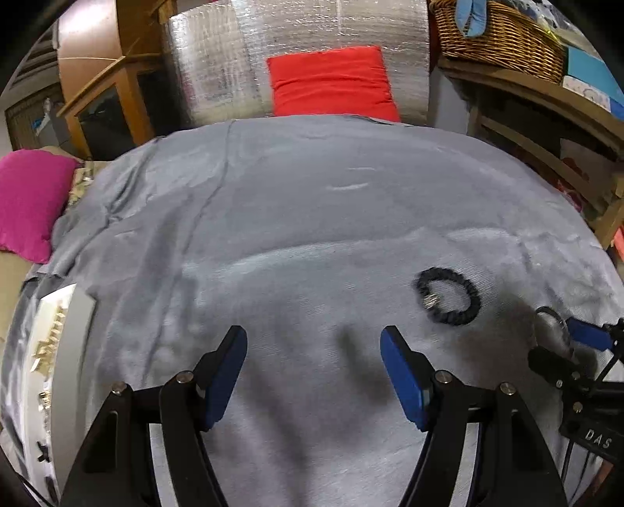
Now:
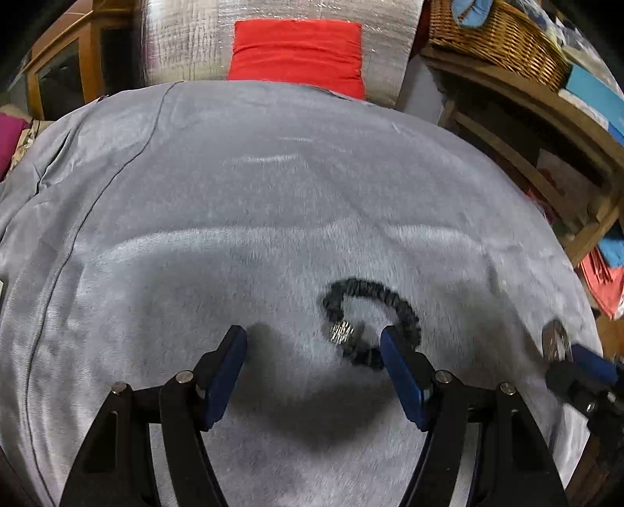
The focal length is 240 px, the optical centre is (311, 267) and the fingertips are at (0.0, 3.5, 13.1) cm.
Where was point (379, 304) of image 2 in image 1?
[451, 283]
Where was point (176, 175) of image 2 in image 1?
[269, 204]
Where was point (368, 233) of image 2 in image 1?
[435, 237]
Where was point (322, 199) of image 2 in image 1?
[396, 216]
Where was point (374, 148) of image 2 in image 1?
[425, 168]
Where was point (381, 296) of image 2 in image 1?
[452, 277]
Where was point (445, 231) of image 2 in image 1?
[489, 230]
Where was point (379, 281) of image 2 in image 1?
[450, 268]
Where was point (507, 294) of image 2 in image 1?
[540, 272]
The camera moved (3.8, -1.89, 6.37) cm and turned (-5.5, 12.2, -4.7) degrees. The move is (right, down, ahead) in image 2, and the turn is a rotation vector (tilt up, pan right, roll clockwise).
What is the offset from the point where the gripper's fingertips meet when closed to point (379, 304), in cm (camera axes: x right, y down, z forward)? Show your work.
Same point in image 1: (451, 283)
Lens distortion: too large to triangulate
Depth by eye ≈ 14.0 cm
Right of the camera ≈ 4.1 cm
Down from the camera ≈ 2.3 cm
From the fingertips = (right, down, depth) - fingertips = (4.1, 2.3, 14.0) - (0.0, 3.5, 13.1) = (4.1, -1.2, 0.9) cm
Is that point where the fingertips would close? maybe
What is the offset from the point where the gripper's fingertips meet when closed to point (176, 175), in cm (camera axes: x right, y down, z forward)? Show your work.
Same point in image 1: (269, 204)
Lens distortion: too large to triangulate
Depth by eye ≈ 21.8 cm
Right of the camera ≈ -14.8 cm
Down from the camera ≈ -10.1 cm
From the fingertips = (right, down, depth) - fingertips = (-14.8, -10.1, 21.8) - (0.0, 3.5, 13.1) = (-14.8, -13.6, 8.7) cm
Is that point where the fingertips would close? no
